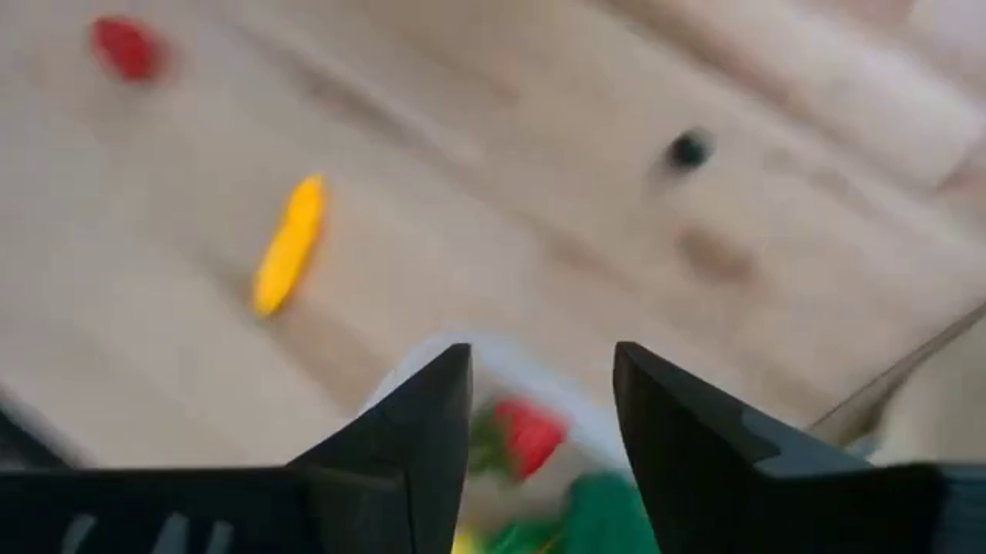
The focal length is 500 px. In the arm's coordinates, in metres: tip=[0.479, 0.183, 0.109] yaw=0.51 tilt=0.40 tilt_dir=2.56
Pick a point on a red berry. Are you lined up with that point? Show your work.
Red berry: pixel (527, 436)
Going straight down, the gripper lands at: (576, 318)
Offset right in the picture ≈ -0.020 m
Offset up in the picture ≈ -0.051 m
Picture right, in the arm's axes = (cos(yaw), sin(yaw)) = (cos(0.51), sin(0.51)) = (0.873, 0.488)
Picture up, in the arm's axes = (-sin(yaw), cos(yaw)) = (-0.488, 0.873)
Move = offset right · picture right + offset up · picture up = -0.020 · (0.873, 0.488) + (-0.051) · (-0.488, 0.873) = (0.007, -0.054) m
Goal = tip + move = (0.479, 0.183) + (0.007, -0.054) = (0.486, 0.129) m
Length of the move = √(0.007² + (-0.054)²) = 0.054 m
Lined up (within 0.02 m)? 0.054 ≥ 0.02, so no
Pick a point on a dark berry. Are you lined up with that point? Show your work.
Dark berry: pixel (689, 148)
Going straight down, the gripper lands at: (576, 318)
Offset right in the picture ≈ 0.046 m
Offset up in the picture ≈ 0.072 m
Picture right, in the arm's axes = (cos(yaw), sin(yaw)) = (cos(0.51), sin(0.51)) = (0.873, 0.488)
Picture up, in the arm's axes = (-sin(yaw), cos(yaw)) = (-0.488, 0.873)
Move = offset right · picture right + offset up · picture up = 0.046 · (0.873, 0.488) + 0.072 · (-0.488, 0.873) = (0.005, 0.085) m
Goal = tip + move = (0.479, 0.183) + (0.005, 0.085) = (0.484, 0.268) m
Length of the move = √(0.005² + 0.085²) = 0.085 m
Lined up (within 0.02 m)? 0.085 ≥ 0.02, so no
